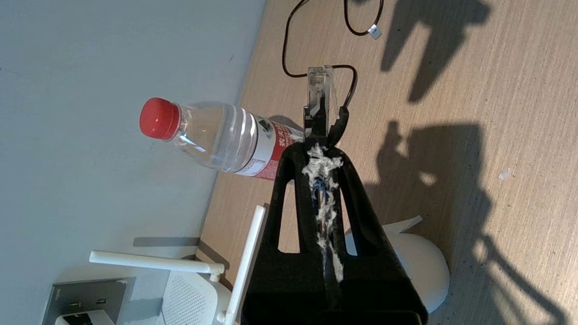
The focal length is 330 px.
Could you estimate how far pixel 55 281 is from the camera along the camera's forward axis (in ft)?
1.288

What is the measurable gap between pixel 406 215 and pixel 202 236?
0.333 meters

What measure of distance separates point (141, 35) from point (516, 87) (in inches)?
16.19

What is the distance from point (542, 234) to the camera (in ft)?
0.846

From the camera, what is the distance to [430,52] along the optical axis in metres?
0.344

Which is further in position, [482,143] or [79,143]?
[79,143]

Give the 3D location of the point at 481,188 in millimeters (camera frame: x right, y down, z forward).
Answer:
(170, 23, 292)

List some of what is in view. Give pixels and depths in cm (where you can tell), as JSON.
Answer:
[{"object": "router", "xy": [188, 299], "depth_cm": 46.8}, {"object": "ethernet cable", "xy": [319, 90]}]

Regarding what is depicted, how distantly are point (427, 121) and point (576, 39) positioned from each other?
12.9cm

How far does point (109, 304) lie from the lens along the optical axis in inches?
17.40

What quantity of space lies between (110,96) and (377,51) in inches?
12.67

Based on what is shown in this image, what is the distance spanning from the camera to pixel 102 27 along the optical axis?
1.237 feet

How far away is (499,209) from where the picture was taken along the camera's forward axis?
0.279m

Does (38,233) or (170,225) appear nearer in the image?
(38,233)

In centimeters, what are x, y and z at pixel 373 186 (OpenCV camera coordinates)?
(9.1, 2.6, 35.7)

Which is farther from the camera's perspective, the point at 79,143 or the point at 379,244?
the point at 79,143

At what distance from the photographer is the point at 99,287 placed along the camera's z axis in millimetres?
428

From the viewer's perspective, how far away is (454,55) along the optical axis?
13.00 inches
